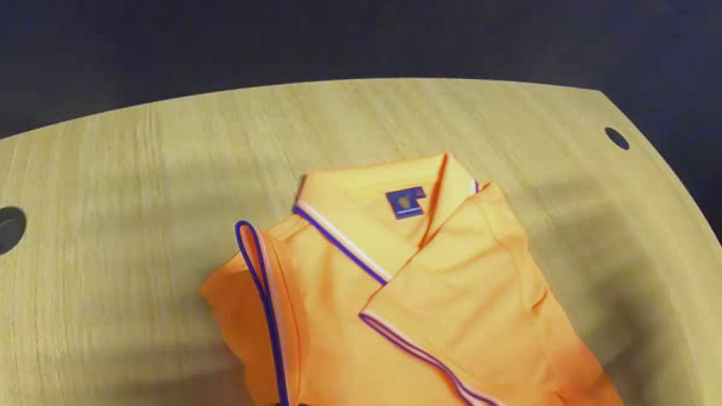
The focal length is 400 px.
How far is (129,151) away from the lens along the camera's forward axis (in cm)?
31.3

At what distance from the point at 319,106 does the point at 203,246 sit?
0.705 feet

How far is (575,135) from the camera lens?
49.4cm

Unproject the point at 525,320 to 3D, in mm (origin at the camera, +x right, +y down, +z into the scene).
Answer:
(138, 102, 283)

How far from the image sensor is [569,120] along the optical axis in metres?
0.52

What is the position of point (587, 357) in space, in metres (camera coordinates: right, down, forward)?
(0.208, 0.142, 0.275)

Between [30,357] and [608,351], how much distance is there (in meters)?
0.48

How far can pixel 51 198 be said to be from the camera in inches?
10.26

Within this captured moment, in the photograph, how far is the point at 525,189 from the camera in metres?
0.39

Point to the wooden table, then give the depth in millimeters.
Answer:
(82, 336), 203 millimeters

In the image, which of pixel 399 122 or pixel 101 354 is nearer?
pixel 101 354

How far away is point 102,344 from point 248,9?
33.0 cm

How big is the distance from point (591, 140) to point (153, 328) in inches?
23.58

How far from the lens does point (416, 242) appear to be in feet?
1.04

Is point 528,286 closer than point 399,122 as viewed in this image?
Yes

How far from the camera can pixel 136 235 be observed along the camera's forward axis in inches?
10.29

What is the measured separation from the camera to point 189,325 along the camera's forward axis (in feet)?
0.76

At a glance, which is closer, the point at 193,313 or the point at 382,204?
the point at 193,313

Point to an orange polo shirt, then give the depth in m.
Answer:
[485, 373], 0.249 m
